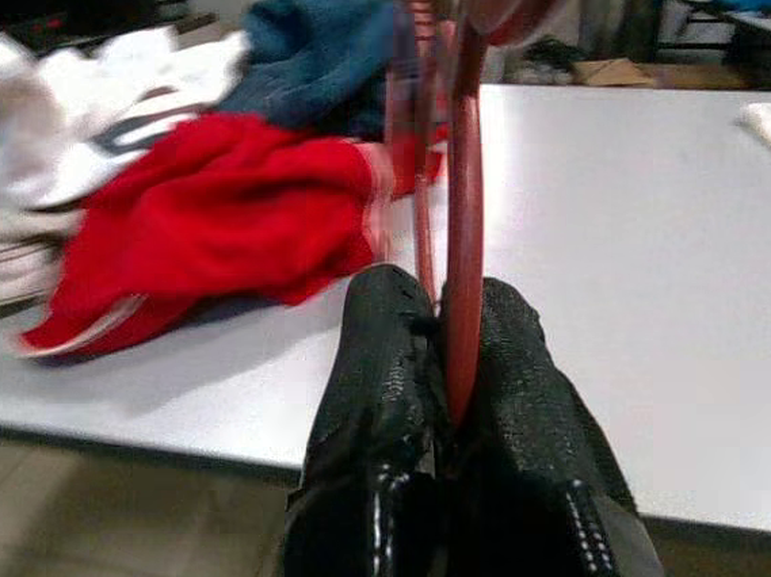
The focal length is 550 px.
Operator: Distance of the red fabric seen at (x=237, y=205) from the lens? Use inches.
Robot: The red fabric seen at (x=237, y=205) lies at roughly 12.4 inches from the camera.
Operator: Quick question, how long is the red fabric seen at (x=237, y=205)? Use inches.
Robot: The physical length of the red fabric seen at (x=237, y=205) comes to roughly 7.3 inches.
